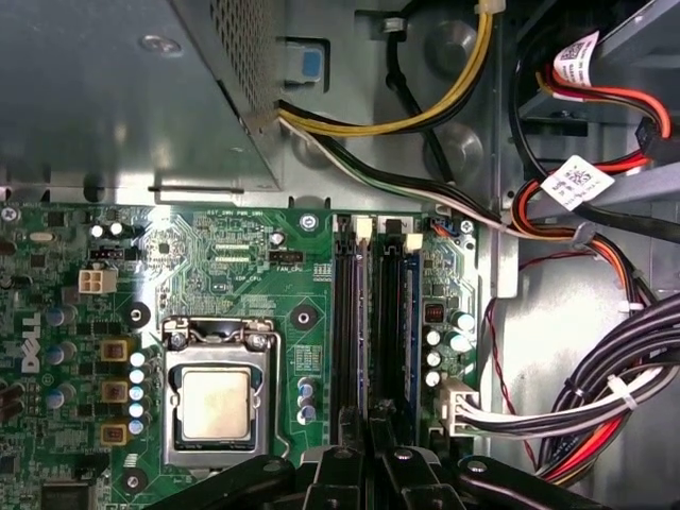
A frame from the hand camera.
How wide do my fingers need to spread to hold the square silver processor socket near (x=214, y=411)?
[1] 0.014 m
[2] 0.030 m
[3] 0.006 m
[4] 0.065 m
[2]
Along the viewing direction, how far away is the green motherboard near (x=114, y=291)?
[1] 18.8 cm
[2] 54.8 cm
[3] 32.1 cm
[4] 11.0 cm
[1]
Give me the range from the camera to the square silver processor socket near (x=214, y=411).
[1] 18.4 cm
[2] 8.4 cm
[1]
